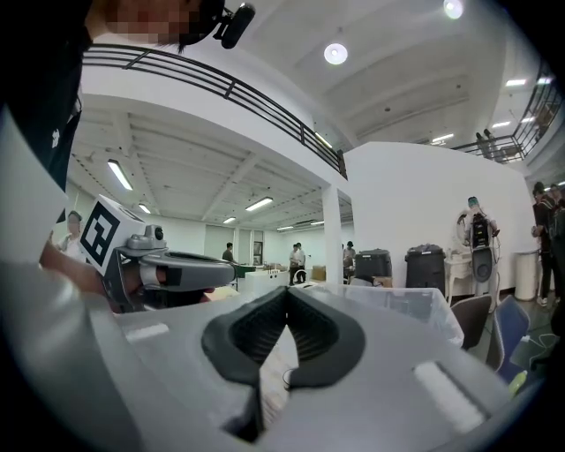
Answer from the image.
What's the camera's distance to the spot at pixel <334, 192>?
2.45 m

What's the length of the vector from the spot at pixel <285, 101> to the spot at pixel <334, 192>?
2.42 m

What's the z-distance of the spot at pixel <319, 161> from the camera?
2.26 m

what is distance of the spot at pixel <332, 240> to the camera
2.25 m

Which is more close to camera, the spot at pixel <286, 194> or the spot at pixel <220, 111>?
the spot at pixel <220, 111>

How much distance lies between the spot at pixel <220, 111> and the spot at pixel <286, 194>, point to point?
2.52 m

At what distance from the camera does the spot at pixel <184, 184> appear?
2.61 m

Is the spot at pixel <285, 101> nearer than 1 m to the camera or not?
no

